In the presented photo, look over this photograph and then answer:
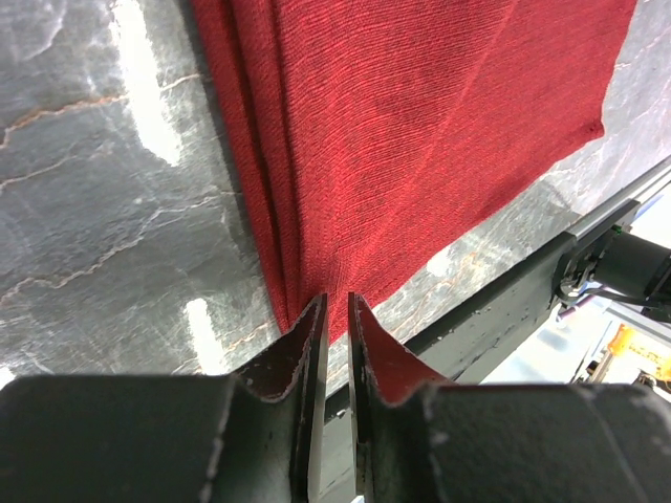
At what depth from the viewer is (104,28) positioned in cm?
8.3

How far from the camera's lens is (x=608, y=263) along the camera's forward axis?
0.431 metres

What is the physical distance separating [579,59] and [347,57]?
0.174 meters

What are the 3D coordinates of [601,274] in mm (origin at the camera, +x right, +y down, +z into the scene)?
(281, 22, 440)

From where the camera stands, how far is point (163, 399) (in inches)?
1.29

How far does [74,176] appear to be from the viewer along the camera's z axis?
92mm

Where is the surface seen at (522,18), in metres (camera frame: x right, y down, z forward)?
(0.078, -0.101, 0.174)

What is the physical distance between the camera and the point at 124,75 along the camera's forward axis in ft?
0.292

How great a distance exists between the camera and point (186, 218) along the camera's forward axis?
0.115m

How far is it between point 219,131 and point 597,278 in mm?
466

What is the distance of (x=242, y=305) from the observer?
14.4cm

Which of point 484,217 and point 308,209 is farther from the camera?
point 484,217

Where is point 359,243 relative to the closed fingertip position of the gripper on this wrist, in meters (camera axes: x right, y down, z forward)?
(0.009, -0.022, 0.010)

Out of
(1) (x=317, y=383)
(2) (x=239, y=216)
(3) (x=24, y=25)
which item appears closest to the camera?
(3) (x=24, y=25)

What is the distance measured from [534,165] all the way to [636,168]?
291 millimetres

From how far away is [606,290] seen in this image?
45.1cm

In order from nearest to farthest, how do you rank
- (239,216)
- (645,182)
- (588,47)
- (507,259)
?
(239,216) < (588,47) < (507,259) < (645,182)

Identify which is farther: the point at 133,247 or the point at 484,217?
the point at 484,217

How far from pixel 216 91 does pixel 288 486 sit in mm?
91

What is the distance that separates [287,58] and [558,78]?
0.592 feet

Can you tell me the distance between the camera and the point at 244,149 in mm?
114

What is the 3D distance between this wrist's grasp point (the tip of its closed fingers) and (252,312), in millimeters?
31

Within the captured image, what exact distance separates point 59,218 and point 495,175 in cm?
19.7

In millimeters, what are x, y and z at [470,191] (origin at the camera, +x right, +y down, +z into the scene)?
(66, -32, 209)

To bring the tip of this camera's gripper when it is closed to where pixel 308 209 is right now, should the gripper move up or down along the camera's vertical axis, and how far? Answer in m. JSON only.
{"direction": "up", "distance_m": 0.033}

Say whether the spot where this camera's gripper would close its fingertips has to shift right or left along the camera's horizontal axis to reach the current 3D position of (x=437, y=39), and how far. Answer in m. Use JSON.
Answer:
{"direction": "right", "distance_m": 0.034}

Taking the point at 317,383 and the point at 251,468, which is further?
the point at 317,383
